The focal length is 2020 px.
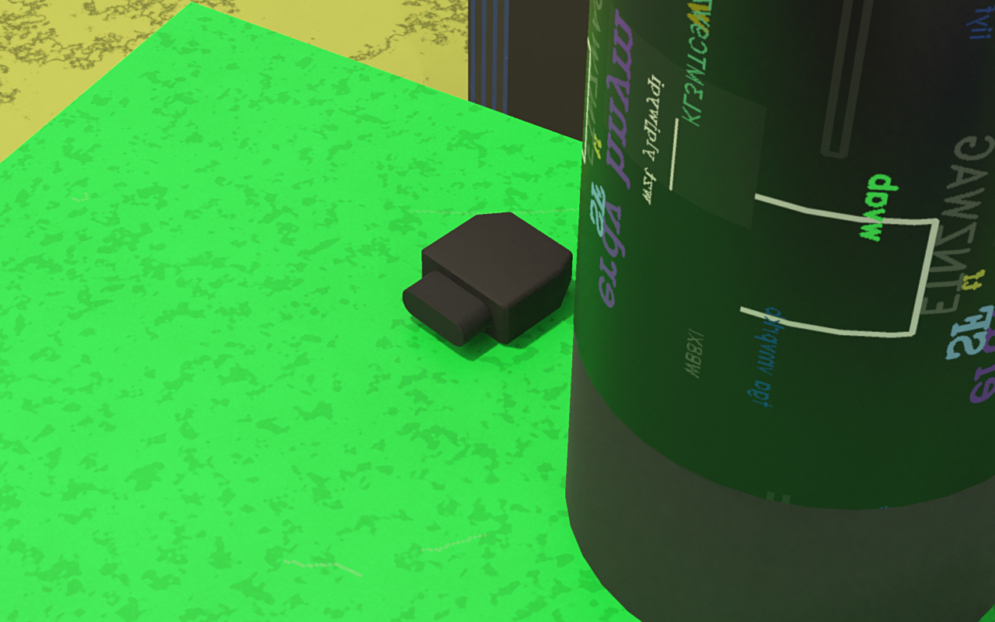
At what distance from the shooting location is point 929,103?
0.235 m

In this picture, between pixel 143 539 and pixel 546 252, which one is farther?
pixel 546 252

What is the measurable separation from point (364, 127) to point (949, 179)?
0.187 metres

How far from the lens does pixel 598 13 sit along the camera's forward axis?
26.3 cm

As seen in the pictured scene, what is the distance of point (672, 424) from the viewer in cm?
28.6

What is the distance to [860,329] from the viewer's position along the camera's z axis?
0.260m

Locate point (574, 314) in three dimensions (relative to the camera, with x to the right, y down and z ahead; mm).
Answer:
(12, 1, 308)

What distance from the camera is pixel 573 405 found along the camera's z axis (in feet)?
1.045

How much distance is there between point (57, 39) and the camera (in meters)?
2.016

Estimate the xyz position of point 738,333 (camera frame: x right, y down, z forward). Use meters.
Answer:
(0.032, 0.003, 0.267)

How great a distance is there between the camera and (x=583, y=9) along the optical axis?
1.997ft

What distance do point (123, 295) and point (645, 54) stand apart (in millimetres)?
152

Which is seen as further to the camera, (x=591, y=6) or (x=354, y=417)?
(x=354, y=417)

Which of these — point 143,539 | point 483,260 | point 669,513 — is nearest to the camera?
point 669,513

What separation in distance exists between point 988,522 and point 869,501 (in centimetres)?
2.6

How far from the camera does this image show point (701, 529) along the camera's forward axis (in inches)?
11.66

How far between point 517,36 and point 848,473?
0.368 metres

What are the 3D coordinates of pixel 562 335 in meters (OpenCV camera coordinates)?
(0.012, 0.004, 0.367)

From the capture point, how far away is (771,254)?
256mm

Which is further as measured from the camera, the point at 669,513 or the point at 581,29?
the point at 581,29

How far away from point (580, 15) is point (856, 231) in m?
0.371

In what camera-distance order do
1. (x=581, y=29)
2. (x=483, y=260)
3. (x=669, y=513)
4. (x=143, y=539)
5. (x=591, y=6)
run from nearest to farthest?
(x=591, y=6), (x=669, y=513), (x=143, y=539), (x=483, y=260), (x=581, y=29)

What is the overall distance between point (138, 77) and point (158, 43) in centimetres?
1.2
